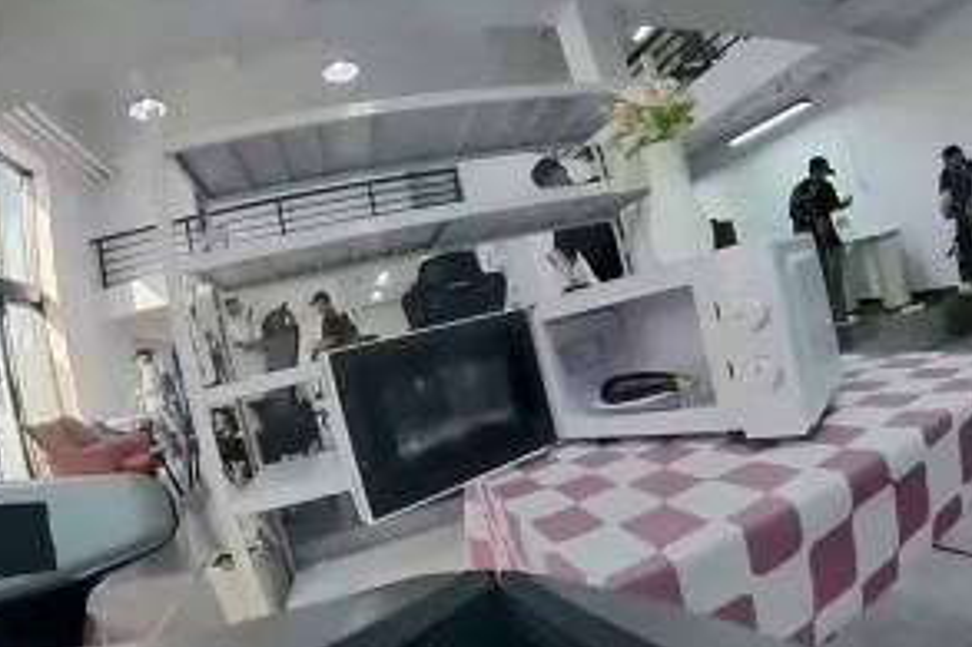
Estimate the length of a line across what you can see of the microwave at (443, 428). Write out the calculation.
Actual size ≈ 24.2 cm
Edge pixels: (422, 332), (458, 490)
Apparent size = sqrt((458 - 422)^2 + (490 - 332)^2) = 162 px
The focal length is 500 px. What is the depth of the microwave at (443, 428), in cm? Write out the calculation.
Depth = focal length * actual size / apparent size = 500 * 24.2 / 162 = 74.7 cm
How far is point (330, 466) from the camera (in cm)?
180.3
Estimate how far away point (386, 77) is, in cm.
408.1
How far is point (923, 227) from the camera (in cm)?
368.6
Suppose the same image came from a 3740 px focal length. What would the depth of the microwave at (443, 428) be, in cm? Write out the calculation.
Depth = focal length * actual size / apparent size = 3740 * 24.2 / 162 = 558.7 cm
